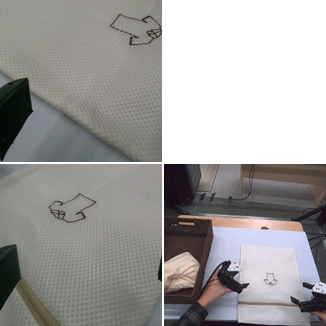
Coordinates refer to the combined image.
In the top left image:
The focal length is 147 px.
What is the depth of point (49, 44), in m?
0.178
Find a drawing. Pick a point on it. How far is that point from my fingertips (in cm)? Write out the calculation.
Where the fingertips would meet: at (99, 83), depth ≈ 11.2 cm
Drawing: at (138, 30), depth ≈ 19.8 cm
Ahead = object depth - fingertip depth = 19.8 - 11.2 = 8.6 cm
Right of the fingertips ≈ 6.0 cm
Down from the fingertips ≈ -7.0 cm
Total distance = √(ahead² + right² + down²) = √(8.6² + 6.0² + (-7.0)²) = 12.6 cm
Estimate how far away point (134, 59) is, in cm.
17.6
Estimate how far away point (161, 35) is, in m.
0.199
